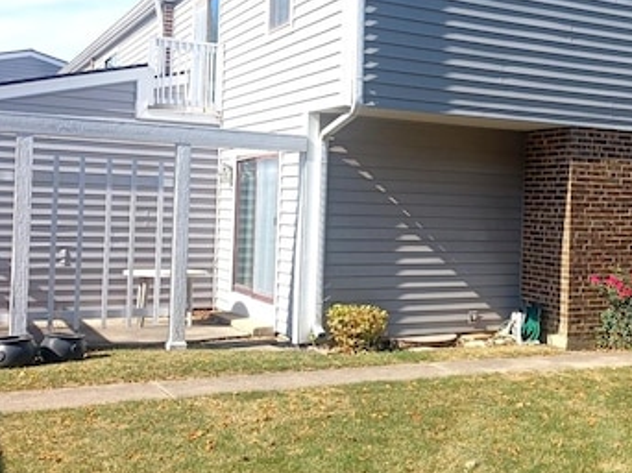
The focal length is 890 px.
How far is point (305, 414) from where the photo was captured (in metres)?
7.20

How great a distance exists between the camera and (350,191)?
10870 millimetres

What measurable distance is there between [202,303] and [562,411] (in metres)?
7.72

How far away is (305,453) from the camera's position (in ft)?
20.2

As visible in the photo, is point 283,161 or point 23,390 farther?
point 283,161

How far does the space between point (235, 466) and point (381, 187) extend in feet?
18.8

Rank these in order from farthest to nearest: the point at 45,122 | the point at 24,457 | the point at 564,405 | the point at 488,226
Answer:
1. the point at 488,226
2. the point at 45,122
3. the point at 564,405
4. the point at 24,457

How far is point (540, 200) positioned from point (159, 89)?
6642 millimetres

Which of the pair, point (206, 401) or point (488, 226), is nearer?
point (206, 401)

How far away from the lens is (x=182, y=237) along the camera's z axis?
1031 cm

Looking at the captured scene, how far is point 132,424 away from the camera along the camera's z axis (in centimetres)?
688

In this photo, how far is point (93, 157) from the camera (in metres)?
13.0

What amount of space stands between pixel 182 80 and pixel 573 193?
7.21m

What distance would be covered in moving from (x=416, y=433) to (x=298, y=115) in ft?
17.9

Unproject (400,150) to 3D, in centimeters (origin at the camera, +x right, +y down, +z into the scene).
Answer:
(105, -108, 1111)

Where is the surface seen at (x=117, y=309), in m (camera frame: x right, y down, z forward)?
(-2.40, 0.88, 11.26)

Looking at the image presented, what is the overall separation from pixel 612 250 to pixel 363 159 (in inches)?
135

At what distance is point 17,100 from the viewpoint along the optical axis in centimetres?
1290

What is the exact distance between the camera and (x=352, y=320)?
1032 cm

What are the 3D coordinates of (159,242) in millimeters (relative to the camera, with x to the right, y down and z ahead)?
(-1852, 68, 10961)

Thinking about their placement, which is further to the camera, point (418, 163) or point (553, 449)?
point (418, 163)

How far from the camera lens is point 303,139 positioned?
10.6 meters

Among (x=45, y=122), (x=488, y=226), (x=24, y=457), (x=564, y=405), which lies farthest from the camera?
(x=488, y=226)
